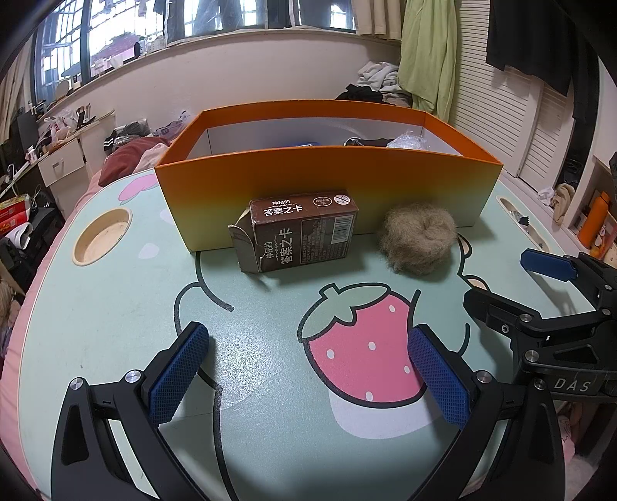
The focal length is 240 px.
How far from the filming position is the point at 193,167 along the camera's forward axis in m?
0.099

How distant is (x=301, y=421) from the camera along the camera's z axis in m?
0.086

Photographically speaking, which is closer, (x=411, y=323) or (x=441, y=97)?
(x=411, y=323)

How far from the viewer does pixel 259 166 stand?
0.107 m

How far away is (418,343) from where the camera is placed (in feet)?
0.318

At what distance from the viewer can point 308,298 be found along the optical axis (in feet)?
0.428

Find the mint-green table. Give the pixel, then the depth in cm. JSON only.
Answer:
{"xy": [115, 308], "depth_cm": 11.7}

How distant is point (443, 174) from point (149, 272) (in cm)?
21.0

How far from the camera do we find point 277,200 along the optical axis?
0.391 ft

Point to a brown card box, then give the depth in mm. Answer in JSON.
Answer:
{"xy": [299, 233], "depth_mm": 120}

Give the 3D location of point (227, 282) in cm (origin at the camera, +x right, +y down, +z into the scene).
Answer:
(-4.7, 1.4, 13.6)

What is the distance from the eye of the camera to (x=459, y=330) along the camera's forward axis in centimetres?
11.4

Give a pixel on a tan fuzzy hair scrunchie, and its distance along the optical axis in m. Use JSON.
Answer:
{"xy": [418, 239], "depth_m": 0.127}

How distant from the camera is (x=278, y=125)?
7.93 inches

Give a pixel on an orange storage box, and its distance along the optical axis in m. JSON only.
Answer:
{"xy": [283, 170], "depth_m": 0.112}

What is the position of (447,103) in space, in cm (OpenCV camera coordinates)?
(65.8, -72.5, 78.1)

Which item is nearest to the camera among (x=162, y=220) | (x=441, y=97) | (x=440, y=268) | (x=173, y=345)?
(x=173, y=345)

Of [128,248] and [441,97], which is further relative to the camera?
[441,97]

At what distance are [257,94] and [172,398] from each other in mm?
1450

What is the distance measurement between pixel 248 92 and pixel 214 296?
138.3cm

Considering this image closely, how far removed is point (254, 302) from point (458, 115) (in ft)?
4.168
